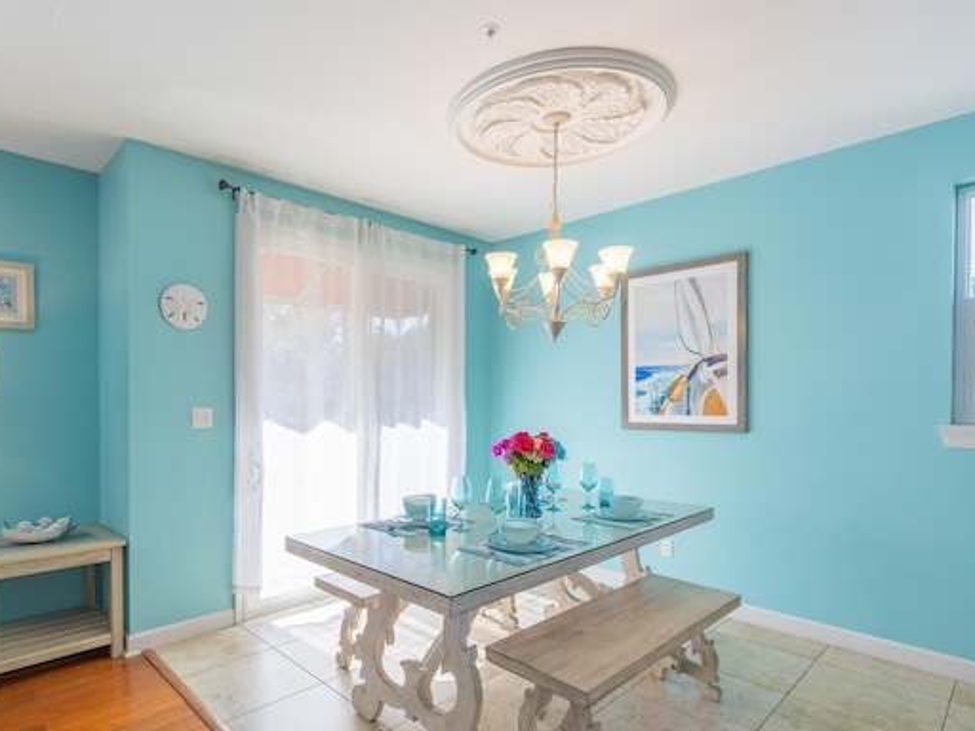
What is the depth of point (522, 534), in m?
1.927
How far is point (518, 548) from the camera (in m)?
1.954
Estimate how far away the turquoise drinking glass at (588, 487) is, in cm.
263.3
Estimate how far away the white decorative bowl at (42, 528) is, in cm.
260.2
